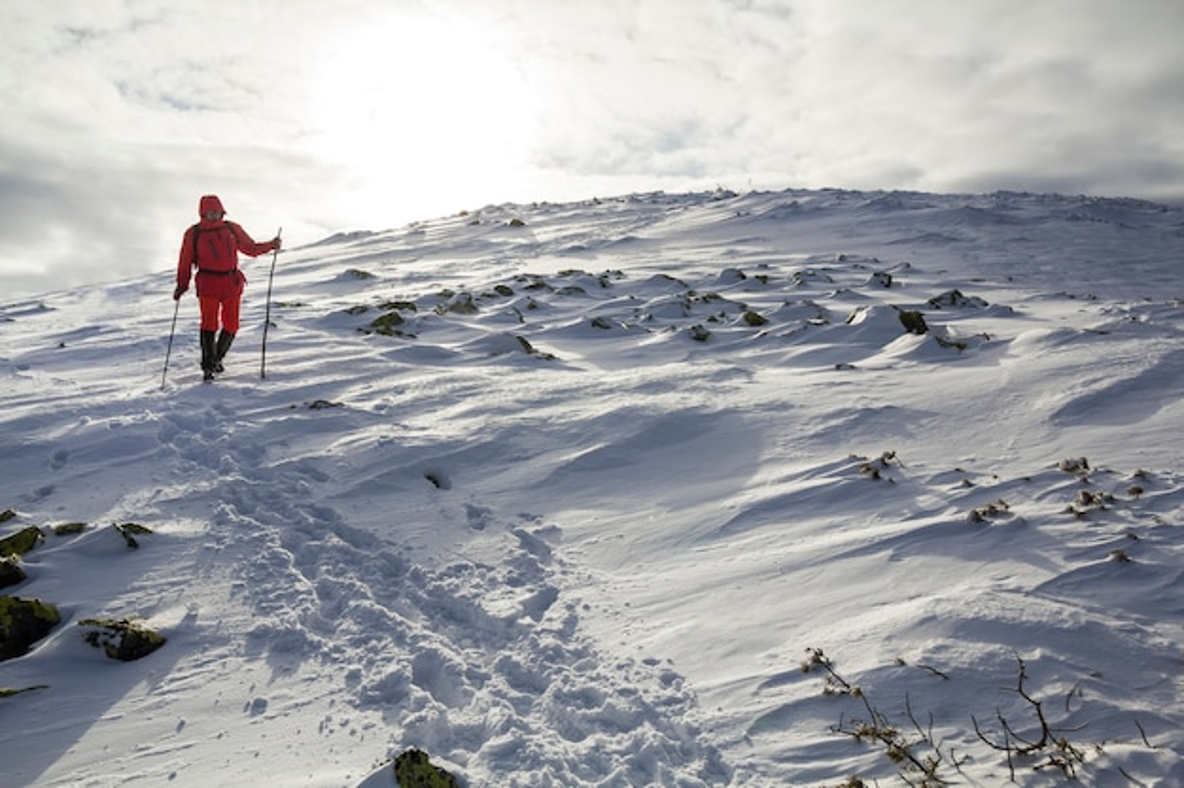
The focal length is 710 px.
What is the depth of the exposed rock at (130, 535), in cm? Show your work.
Edges: (115, 531), (152, 531)
True span ~ 23.1 cm
Apparent span = 152 - 115 = 37 px
Depth = focal length * true span / apparent span = 710 * 23.1 / 37 = 443.3 cm
